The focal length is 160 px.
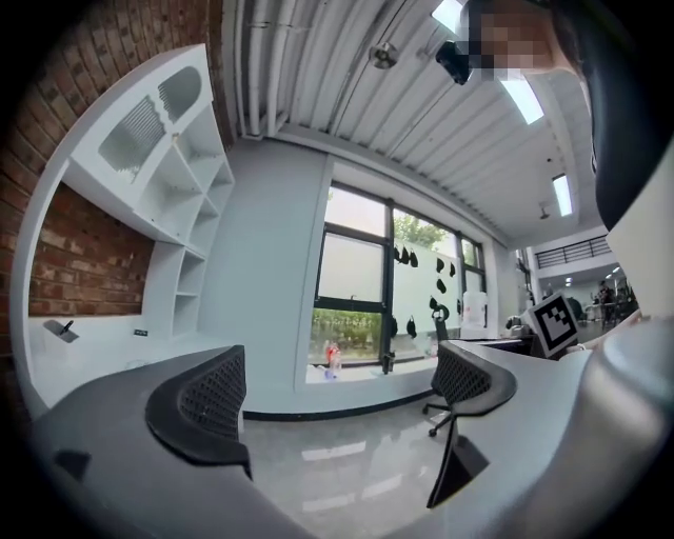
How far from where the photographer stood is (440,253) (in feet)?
7.926

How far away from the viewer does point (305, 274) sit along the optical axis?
1.296 m

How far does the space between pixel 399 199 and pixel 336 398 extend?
251.8cm

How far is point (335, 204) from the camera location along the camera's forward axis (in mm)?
1863

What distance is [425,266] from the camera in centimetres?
222.5

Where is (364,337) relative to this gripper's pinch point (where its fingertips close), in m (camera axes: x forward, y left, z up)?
(1.626, -0.243, -0.725)

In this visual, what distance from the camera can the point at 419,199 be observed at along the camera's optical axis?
206.9 cm

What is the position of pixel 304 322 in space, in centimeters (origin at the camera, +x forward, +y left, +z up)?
(122.4, 30.4, -42.7)

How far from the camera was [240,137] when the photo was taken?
1257mm

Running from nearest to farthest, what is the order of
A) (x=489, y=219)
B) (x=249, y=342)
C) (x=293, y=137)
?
(x=249, y=342), (x=293, y=137), (x=489, y=219)

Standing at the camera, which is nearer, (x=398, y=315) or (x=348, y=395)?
(x=348, y=395)

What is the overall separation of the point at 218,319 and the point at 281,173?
1.401 meters

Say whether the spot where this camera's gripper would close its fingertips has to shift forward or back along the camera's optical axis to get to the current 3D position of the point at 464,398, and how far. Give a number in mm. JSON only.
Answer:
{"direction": "back", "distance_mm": 46}

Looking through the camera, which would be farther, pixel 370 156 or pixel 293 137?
pixel 370 156

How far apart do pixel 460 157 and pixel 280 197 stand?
2.250 m

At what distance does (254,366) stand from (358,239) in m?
1.637

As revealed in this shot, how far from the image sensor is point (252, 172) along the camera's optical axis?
1.255 metres

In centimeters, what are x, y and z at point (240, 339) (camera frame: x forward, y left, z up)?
(100.5, 75.3, -51.7)

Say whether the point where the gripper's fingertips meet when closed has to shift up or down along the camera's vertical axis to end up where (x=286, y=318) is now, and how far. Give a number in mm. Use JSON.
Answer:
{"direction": "down", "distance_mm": 328}

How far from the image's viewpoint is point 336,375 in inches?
50.94

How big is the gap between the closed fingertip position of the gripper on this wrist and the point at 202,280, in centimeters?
121.9

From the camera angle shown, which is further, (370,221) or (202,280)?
(370,221)

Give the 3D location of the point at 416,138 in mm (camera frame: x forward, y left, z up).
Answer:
(1449, -852, 1524)

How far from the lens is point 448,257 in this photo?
2.471 meters

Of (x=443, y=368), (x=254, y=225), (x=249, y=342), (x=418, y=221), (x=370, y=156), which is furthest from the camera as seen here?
(x=418, y=221)

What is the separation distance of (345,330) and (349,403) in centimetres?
73.8

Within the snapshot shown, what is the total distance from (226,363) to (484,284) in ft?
13.737
